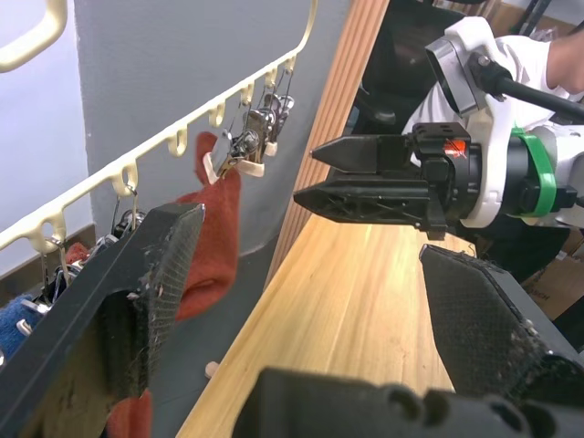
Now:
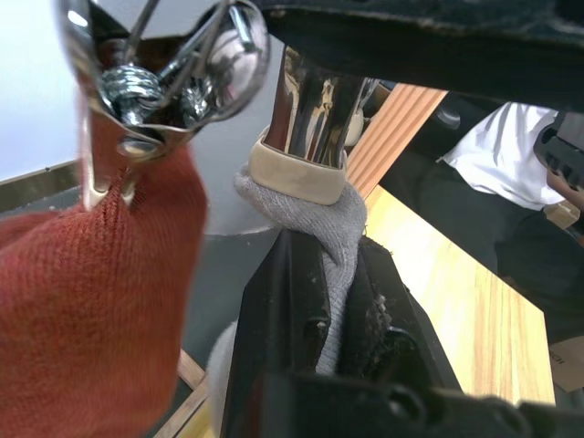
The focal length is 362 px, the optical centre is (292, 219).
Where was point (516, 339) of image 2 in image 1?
hidden
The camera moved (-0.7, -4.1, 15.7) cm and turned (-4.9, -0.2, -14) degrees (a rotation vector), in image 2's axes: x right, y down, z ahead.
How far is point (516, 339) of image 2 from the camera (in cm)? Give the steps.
In image 1: hidden, so can't triangulate
Estimated depth ≈ 45.8 cm
